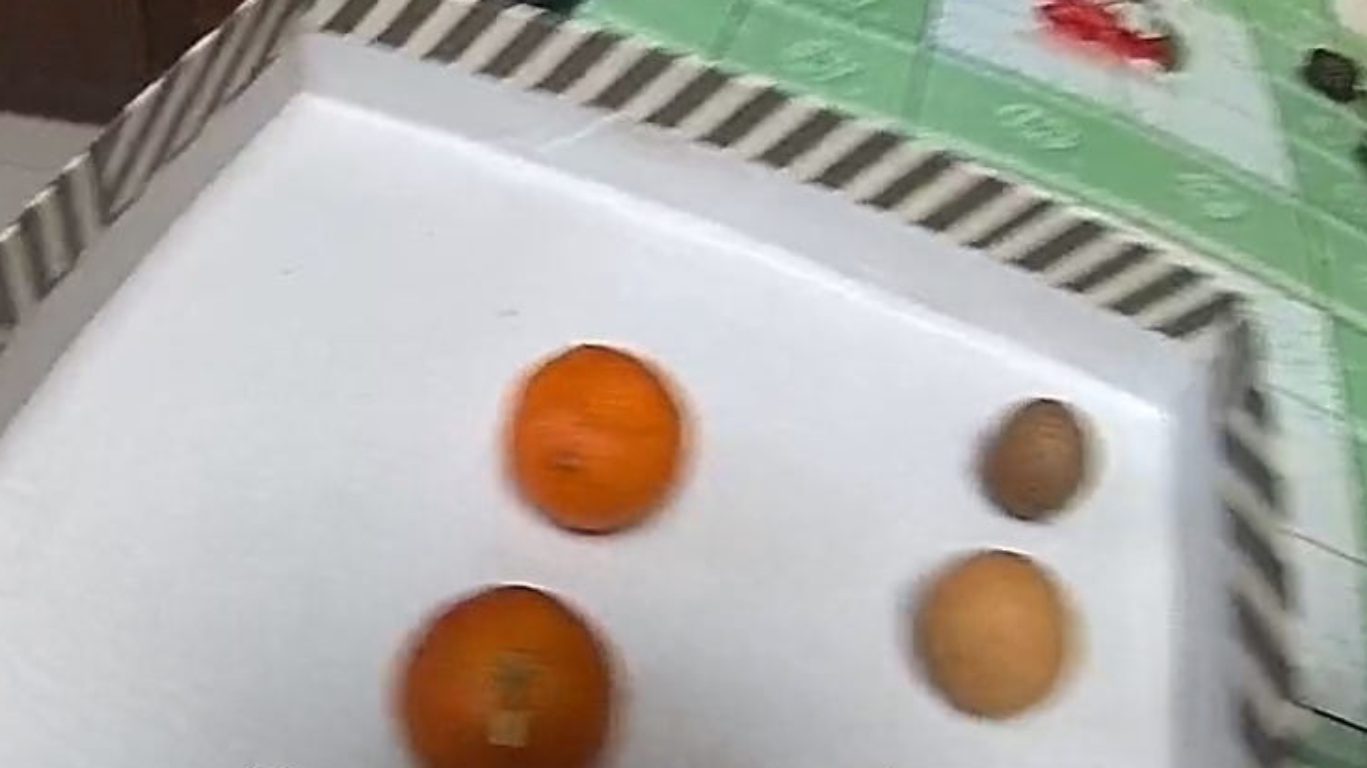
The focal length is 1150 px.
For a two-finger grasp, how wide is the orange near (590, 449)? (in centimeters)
Something like 2.8 cm.

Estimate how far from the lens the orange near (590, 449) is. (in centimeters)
About 18.0 cm from the camera.

